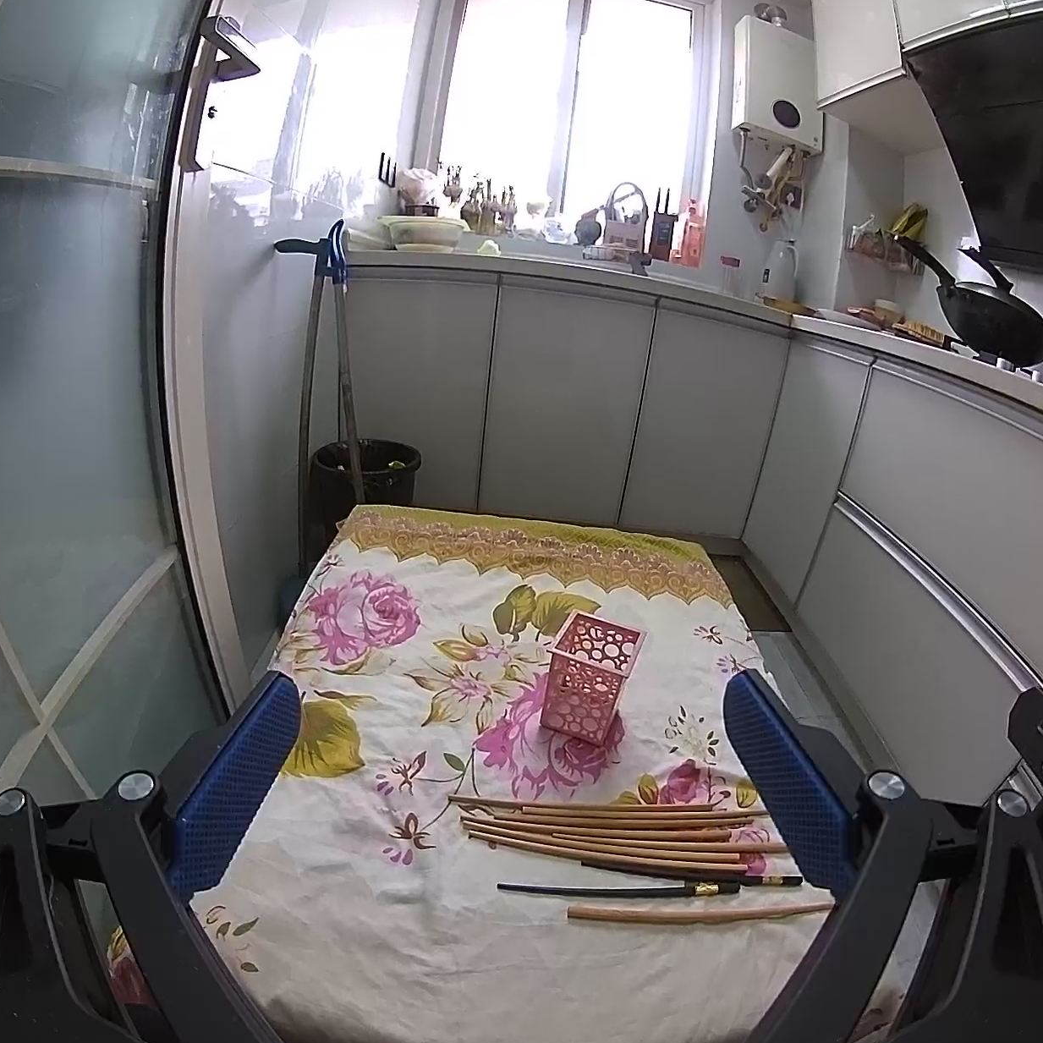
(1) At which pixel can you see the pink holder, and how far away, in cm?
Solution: <590, 686>, 46.0 centimeters
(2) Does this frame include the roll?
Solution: no
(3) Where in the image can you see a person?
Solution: I can't see the person here.
